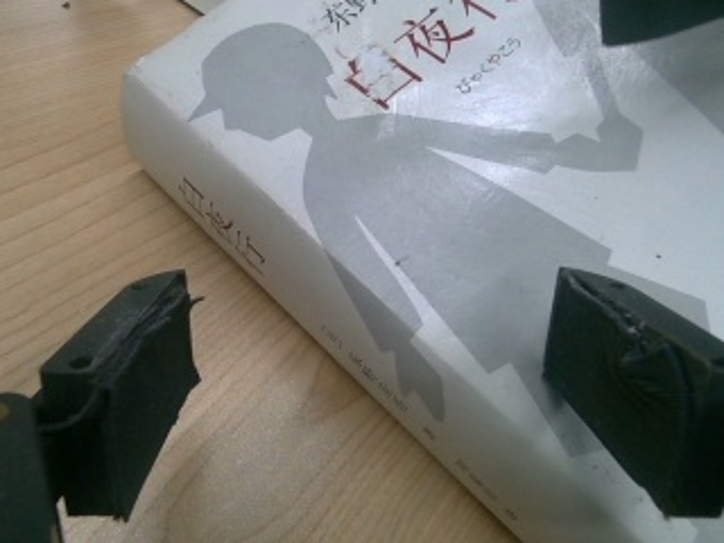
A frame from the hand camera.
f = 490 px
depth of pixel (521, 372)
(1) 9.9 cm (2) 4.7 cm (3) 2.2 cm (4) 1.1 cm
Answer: (1)
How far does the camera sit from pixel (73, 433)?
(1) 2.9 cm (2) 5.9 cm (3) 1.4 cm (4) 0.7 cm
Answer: (2)
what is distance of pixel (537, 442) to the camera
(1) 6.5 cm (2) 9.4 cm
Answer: (2)
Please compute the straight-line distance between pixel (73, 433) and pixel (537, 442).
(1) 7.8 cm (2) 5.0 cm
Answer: (1)
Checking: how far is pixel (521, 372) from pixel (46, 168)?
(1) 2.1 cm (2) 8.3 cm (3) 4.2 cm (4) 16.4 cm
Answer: (4)
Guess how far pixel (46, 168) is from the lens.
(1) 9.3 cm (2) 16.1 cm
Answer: (2)
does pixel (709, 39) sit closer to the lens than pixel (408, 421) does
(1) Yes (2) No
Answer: (2)
